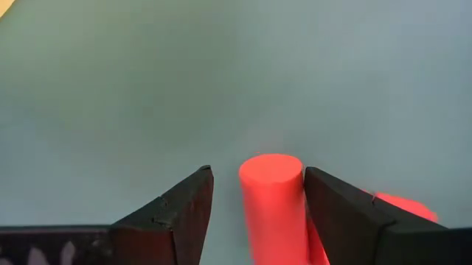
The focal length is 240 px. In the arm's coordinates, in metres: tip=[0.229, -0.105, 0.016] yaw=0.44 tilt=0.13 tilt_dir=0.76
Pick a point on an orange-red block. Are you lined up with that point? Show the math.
Orange-red block: at (272, 199)
Where the gripper would land: (260, 176)
Gap right in the image ≈ 0.003 m
Gap up in the image ≈ -0.004 m
Image right, in the arm's axes = (cos(yaw), sin(yaw)) = (cos(0.44), sin(0.44)) = (0.905, 0.426)
Image up, in the arm's axes = (-sin(yaw), cos(yaw)) = (-0.426, 0.905)
Move = gap right × image right + gap up × image up = 0.003 × (0.905, 0.426) + (-0.004) × (-0.426, 0.905) = (0.004, -0.002) m
Target = tip + move = (0.229, -0.105) + (0.004, -0.002) = (0.233, -0.107) m
Distance to move = √(0.004² + (-0.002)²) = 0.004 m
Lined up (within 0.02 m)? 0.004 < 0.02, so yes
